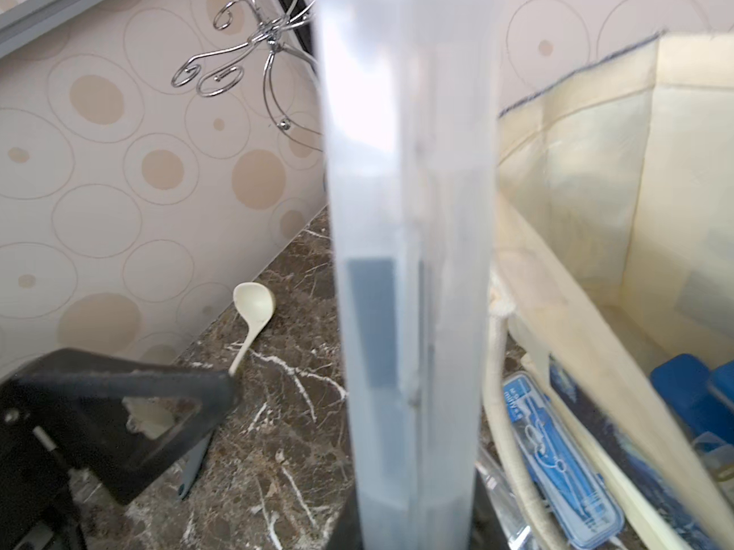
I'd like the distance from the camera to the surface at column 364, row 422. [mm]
60 mm from the camera.
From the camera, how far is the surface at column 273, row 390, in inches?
22.3 in or so.
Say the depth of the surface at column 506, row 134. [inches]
It's about 9.2 in away.
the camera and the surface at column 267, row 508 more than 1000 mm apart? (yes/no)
No.
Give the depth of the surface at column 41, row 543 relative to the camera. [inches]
About 6.6 in from the camera.
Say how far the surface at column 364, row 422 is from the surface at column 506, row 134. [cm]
My estimate is 22.3 cm.
